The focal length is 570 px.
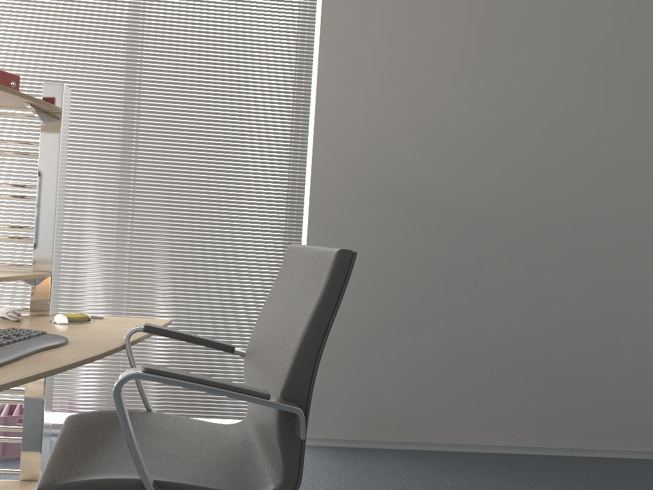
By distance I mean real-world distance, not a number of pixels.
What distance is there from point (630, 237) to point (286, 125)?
1.95m

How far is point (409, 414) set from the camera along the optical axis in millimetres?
2992

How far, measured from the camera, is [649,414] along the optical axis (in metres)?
3.08

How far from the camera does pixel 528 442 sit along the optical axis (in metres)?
3.04

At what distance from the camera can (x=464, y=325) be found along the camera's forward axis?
3007 mm

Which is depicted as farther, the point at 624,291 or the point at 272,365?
the point at 624,291

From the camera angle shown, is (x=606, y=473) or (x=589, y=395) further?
(x=589, y=395)

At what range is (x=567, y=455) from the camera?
3.02 metres

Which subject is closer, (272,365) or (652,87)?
(272,365)

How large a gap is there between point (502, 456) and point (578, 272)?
41.5 inches

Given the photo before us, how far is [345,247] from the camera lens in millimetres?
2959

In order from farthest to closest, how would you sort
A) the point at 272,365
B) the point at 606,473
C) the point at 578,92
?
the point at 578,92 → the point at 606,473 → the point at 272,365

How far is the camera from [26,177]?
2.91 metres

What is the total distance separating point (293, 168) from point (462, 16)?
120 cm

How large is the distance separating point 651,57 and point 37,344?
3233mm

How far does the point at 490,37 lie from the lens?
3.00 meters

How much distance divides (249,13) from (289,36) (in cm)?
25

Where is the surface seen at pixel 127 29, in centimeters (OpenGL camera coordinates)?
(-104, 112, -294)

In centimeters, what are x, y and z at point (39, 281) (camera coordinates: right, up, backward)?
(-103, -13, -202)

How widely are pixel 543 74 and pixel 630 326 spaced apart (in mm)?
1442

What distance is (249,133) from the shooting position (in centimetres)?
299

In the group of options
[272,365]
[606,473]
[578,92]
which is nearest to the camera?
[272,365]

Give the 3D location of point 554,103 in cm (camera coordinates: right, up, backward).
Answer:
(122, 76, -303)
